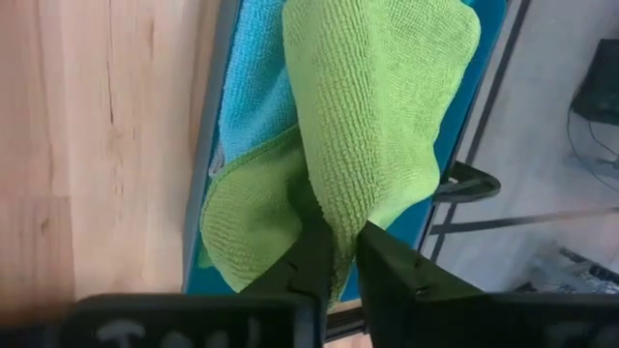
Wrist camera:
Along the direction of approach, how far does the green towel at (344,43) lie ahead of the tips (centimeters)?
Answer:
Around 0.9 cm forward.
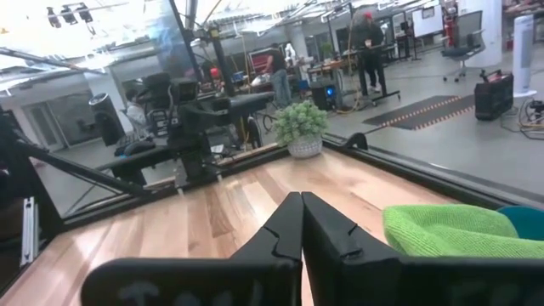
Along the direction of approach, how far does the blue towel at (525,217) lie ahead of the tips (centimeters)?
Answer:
Around 11.9 cm forward.
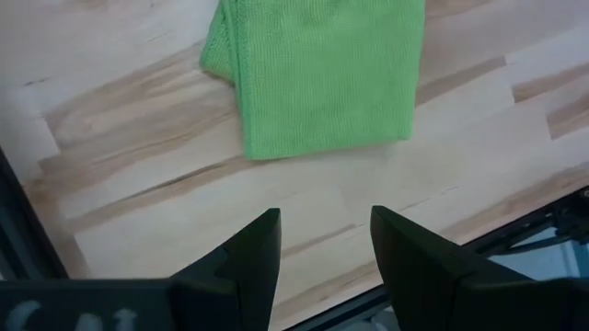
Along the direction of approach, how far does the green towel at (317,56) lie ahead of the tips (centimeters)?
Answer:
Around 11.4 cm forward.
